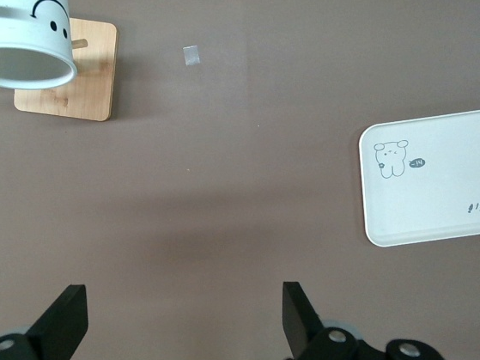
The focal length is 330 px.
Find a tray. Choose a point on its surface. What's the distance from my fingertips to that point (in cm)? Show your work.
Where the fingertips would meet: at (187, 291), depth: about 16.4 cm
Tray: at (420, 165), depth: about 57.5 cm
Forward = object depth - fingertip depth = 57.5 - 16.4 = 41.1 cm
Right of the fingertips: about 38.0 cm
Down from the fingertips: about -6.2 cm
Straight-line distance = sqrt(forward^2 + right^2 + down^2) = sqrt(41.1^2 + 38.0^2 + (-6.2)^2) = 56.3 cm
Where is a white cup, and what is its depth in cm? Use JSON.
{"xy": [5, 15], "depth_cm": 26.7}
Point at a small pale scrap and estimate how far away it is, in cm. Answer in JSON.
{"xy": [191, 51], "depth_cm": 55.3}
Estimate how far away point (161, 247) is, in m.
0.594
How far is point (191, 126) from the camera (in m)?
0.568
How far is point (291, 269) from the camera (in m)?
0.599
